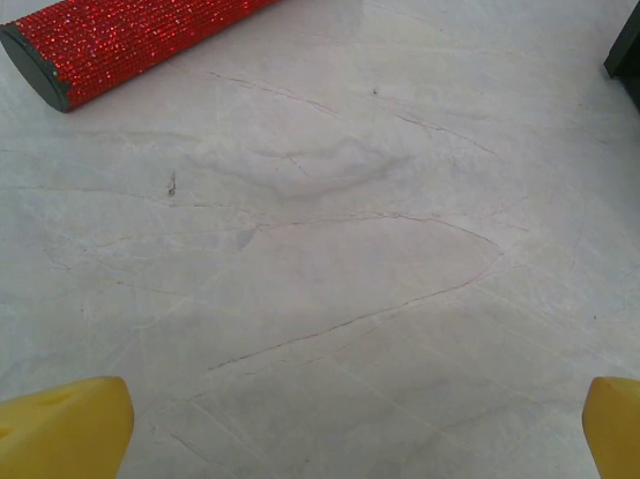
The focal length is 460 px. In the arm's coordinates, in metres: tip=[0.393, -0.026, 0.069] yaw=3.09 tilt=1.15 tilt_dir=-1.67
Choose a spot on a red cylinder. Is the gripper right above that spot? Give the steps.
Red cylinder: pixel (81, 46)
Where the gripper would land: (340, 465)
Error right in the image ≈ -0.117 m
Error up in the image ≈ 0.154 m
Image right, in the arm's axes = (cos(yaw), sin(yaw)) = (cos(3.09), sin(3.09)) = (-0.999, 0.052)
Image up, in the arm's axes = (-sin(yaw), cos(yaw)) = (-0.052, -0.999)
Move = error right * image right + error up * image up = -0.117 * (-0.999, 0.052) + 0.154 * (-0.052, -0.999) = (0.109, -0.160) m
New position = tip + move = (0.393, -0.026) + (0.109, -0.160) = (0.502, -0.186) m
Distance to move = sqrt(0.109^2 + (-0.160)^2) = 0.194 m
Lined up (within 0.02 m)? 0.194 >= 0.02, so no
